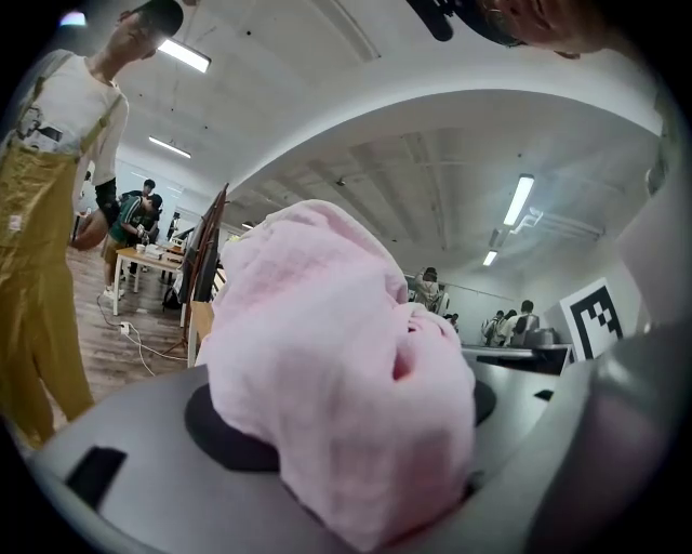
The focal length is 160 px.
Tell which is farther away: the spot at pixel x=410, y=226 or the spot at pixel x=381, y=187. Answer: Ranking the spot at pixel x=410, y=226 and the spot at pixel x=381, y=187 by depth, the farther comes out as the spot at pixel x=410, y=226.
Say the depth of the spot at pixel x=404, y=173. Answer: Measured from the camera, the spot at pixel x=404, y=173 is 2.89m away.
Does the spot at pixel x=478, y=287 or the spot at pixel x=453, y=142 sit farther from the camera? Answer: Ranking the spot at pixel x=478, y=287 and the spot at pixel x=453, y=142 by depth, the farther comes out as the spot at pixel x=478, y=287.
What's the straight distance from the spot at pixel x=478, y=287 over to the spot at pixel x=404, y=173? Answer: Straight-line distance, the spot at pixel x=478, y=287 to the spot at pixel x=404, y=173: 4.66m.
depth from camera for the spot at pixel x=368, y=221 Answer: The estimated depth of the spot at pixel x=368, y=221 from the camera is 6.05m.
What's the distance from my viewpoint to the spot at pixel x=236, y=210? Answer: Relative to the camera, the spot at pixel x=236, y=210 sits at a depth of 5.87m.
